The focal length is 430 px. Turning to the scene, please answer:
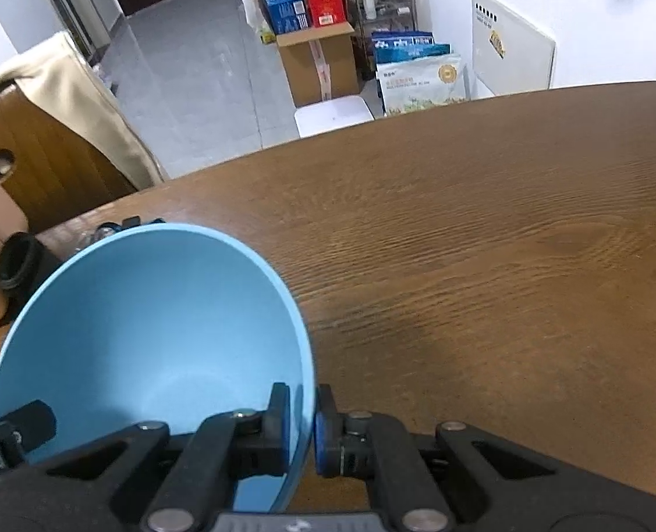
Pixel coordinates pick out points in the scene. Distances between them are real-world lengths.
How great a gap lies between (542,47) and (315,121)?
101.6 cm

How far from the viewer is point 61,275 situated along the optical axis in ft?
0.526

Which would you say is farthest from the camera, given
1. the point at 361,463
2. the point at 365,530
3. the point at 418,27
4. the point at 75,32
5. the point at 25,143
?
the point at 75,32

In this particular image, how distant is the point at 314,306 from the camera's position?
34.4cm

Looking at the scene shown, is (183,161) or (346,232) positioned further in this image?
(183,161)

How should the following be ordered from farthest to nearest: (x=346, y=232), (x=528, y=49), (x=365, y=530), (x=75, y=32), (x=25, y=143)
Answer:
1. (x=75, y=32)
2. (x=528, y=49)
3. (x=25, y=143)
4. (x=346, y=232)
5. (x=365, y=530)

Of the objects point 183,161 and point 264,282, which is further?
point 183,161

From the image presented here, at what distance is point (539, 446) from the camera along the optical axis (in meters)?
0.248

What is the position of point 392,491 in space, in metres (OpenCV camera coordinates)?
(0.011, 0.037, 0.063)

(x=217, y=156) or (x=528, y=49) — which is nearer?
(x=528, y=49)

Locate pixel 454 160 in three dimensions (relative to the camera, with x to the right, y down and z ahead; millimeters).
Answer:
(128, -107, 415)

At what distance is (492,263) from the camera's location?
33.9 cm

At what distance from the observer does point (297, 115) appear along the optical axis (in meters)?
1.771

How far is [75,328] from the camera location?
6.70 inches

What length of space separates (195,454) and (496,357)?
26.6cm

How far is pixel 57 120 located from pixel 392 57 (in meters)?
1.317

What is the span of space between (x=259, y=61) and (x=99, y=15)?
223.8 centimetres

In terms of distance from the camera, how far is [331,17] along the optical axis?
59.20 inches

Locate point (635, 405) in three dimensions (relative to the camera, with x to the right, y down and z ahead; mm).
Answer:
(229, 97, 247)

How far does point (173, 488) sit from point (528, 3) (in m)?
1.224

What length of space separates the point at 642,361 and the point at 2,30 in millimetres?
2836

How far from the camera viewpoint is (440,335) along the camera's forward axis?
31.1cm

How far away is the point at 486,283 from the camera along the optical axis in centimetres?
32.9
